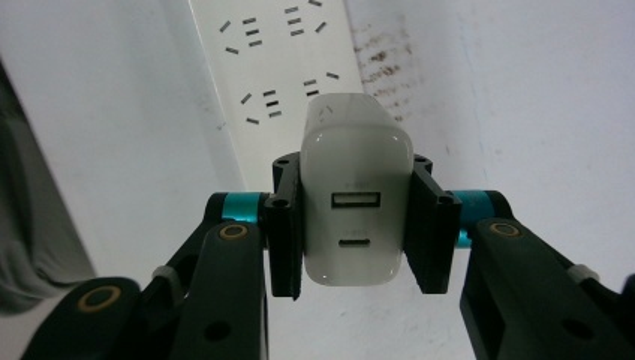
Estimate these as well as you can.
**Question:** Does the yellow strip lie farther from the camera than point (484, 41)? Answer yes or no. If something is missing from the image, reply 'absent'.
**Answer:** absent

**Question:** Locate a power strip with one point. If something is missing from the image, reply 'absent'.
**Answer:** (276, 68)

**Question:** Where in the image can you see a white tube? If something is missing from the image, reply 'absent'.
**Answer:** absent

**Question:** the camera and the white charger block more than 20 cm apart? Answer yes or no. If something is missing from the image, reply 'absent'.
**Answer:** no

